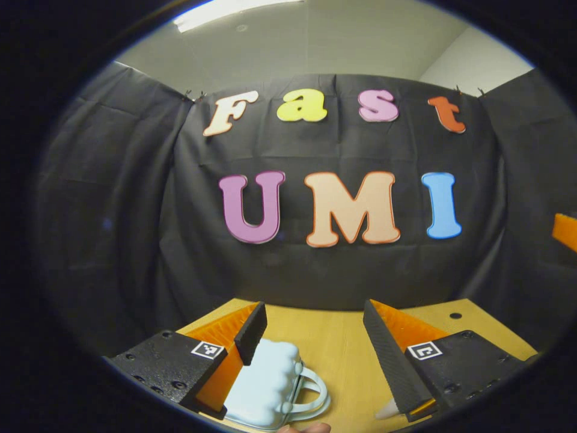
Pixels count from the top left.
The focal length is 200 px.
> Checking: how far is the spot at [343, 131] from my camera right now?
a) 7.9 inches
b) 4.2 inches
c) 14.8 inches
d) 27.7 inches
d) 27.7 inches
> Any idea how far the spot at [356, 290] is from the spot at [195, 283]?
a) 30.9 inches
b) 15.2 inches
a) 30.9 inches
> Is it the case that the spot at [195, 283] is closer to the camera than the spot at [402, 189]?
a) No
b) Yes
a) No
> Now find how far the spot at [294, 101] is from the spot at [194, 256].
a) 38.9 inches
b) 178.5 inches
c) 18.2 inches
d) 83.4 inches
a) 38.9 inches
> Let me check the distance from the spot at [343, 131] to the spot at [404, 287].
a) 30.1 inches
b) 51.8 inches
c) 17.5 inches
a) 30.1 inches
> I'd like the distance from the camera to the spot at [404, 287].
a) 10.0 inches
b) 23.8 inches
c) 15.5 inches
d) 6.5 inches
b) 23.8 inches
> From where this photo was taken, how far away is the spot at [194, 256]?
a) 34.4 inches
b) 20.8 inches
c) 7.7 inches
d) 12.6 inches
a) 34.4 inches
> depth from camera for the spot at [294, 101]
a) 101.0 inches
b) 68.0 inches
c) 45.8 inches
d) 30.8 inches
d) 30.8 inches
